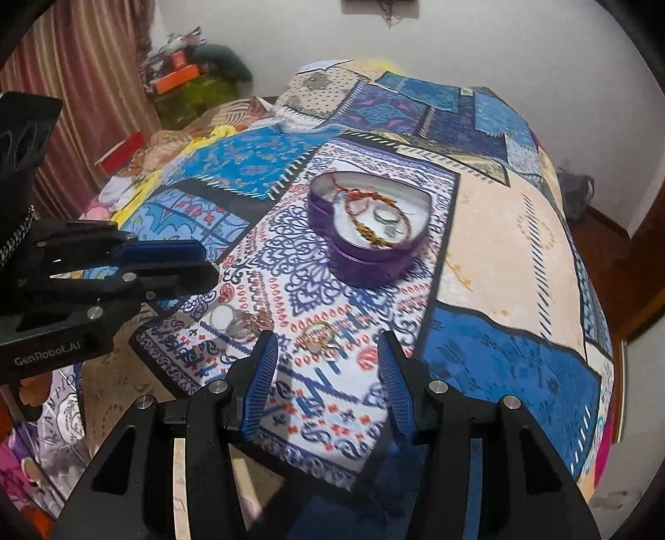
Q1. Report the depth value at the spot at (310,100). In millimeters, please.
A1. Maybe 531 mm.

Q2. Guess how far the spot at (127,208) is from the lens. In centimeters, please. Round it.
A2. That's 41 cm.

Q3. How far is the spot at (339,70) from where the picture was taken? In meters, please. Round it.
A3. 0.57 m from the camera.

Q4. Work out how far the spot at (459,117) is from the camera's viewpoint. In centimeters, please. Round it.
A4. Roughly 54 cm.

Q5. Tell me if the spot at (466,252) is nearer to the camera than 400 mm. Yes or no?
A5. yes

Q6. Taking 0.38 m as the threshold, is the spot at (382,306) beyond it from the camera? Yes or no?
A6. no

